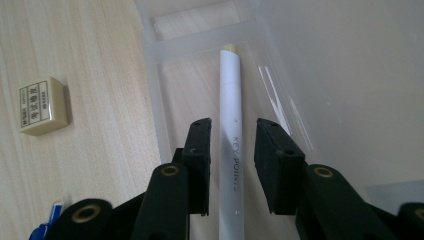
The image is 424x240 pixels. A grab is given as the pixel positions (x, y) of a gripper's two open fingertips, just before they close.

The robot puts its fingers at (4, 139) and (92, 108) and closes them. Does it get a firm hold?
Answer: Yes

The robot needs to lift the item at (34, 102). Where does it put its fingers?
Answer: [[13, 119], [80, 97]]

